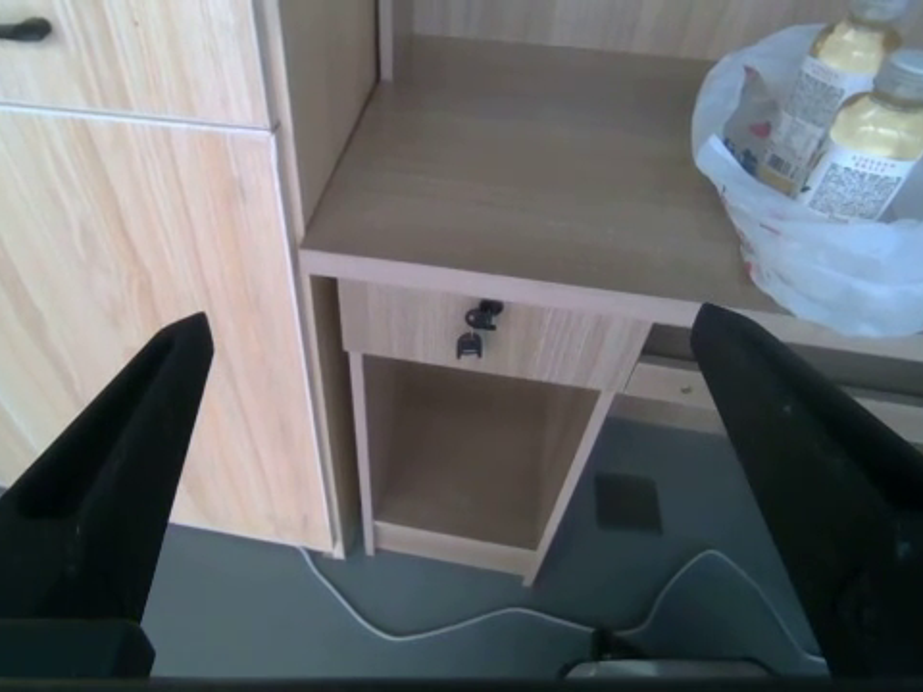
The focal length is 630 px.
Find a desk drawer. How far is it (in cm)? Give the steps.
Pixel: (558, 346)
Opposite edges: (341, 316), (624, 355)
Apparent size = √((624 − 341)² + (355 − 316)²) = 286 px
Physical size ≈ 26.2 cm
Depth = focal length × physical size ÷ apparent size = 630 × 26.2 ÷ 286 = 57.7 cm
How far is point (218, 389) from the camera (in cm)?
67.6
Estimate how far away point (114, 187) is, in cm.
49.9
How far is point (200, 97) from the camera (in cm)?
43.3
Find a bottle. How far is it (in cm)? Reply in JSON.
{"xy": [883, 127], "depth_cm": 41.8}
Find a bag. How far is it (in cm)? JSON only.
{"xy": [866, 277], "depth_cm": 43.4}
